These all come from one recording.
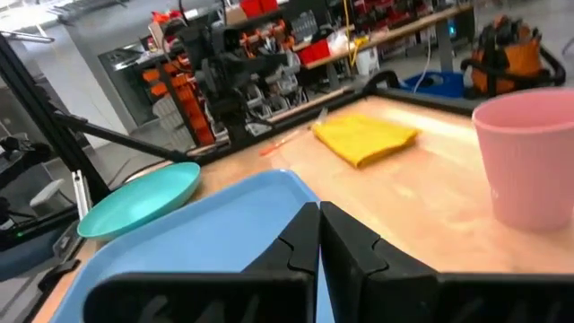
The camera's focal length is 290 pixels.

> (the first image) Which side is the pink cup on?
Right
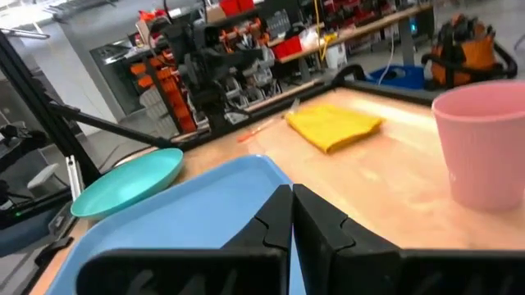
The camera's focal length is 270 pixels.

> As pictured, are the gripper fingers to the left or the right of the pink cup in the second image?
Left
